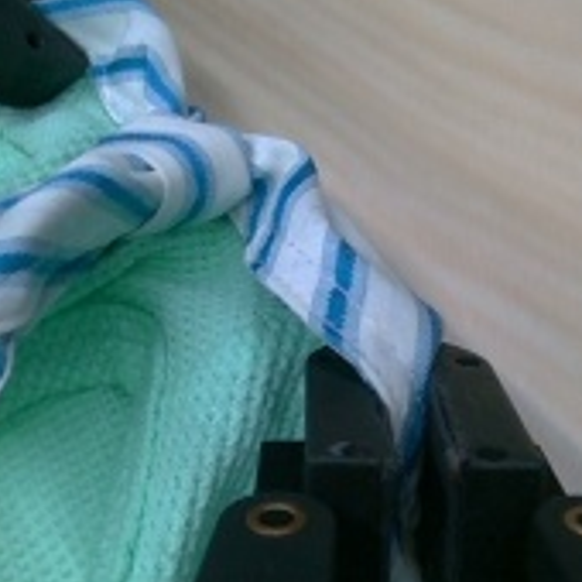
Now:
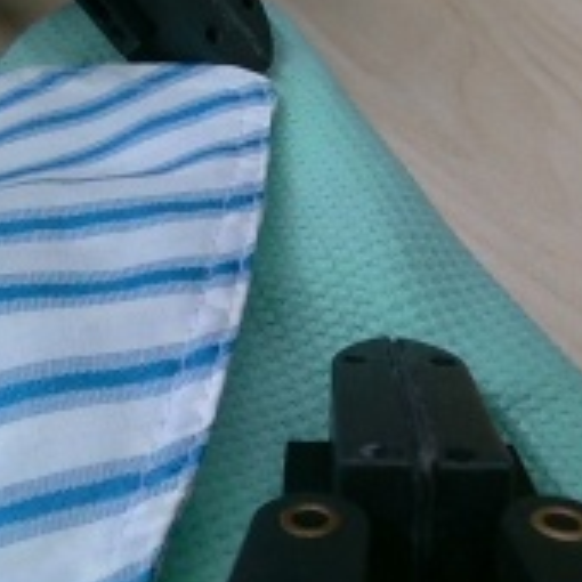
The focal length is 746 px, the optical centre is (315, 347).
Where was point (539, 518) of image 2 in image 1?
on the gripper
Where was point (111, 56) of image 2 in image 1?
moved
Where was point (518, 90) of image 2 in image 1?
hidden
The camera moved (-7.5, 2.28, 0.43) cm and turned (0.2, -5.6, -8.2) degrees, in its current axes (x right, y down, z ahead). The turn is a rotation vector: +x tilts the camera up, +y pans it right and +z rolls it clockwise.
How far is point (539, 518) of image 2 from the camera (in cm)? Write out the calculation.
Same point in image 1: it moves with the camera, so can't triangulate
Estimated depth ≈ 7.2 cm
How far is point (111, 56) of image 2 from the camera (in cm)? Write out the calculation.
Same point in image 1: it moved, so can't triangulate
Estimated depth ≈ 14.7 cm
